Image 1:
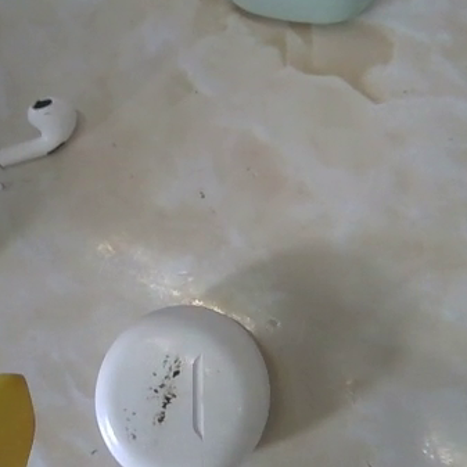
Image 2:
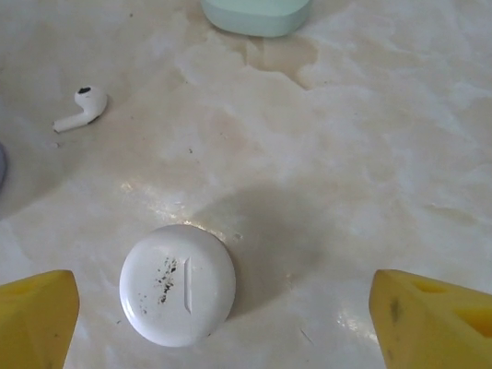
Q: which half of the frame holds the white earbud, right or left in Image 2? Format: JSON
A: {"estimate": "left"}
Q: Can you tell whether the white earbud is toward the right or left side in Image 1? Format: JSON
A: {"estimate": "left"}
